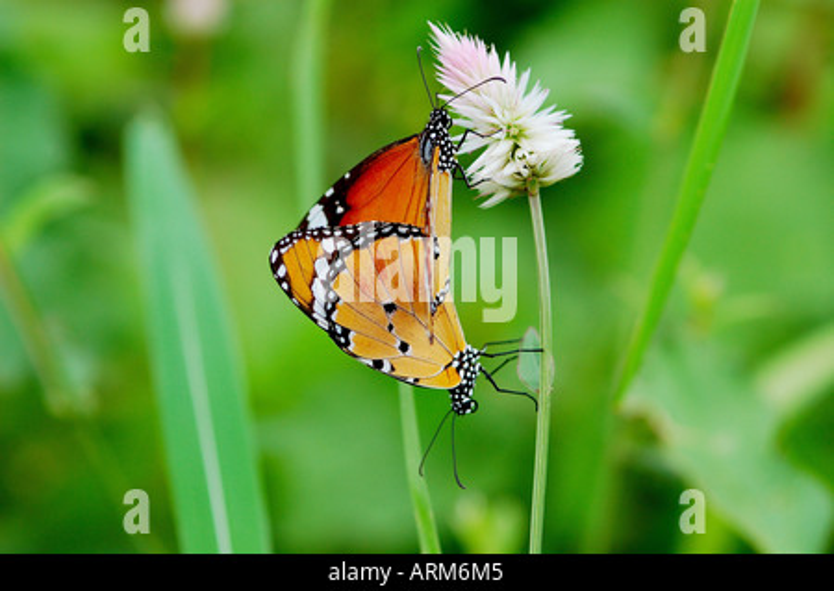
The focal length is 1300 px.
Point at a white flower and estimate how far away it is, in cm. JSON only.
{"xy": [503, 119], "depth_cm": 24.0}
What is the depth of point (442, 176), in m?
0.264
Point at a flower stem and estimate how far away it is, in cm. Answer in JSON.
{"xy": [543, 373], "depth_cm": 24.6}
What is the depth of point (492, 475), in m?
0.451
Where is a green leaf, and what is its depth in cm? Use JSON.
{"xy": [191, 356], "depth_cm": 33.7}
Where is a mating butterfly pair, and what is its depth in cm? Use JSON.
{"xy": [388, 265], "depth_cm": 27.5}
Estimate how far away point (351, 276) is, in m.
0.288
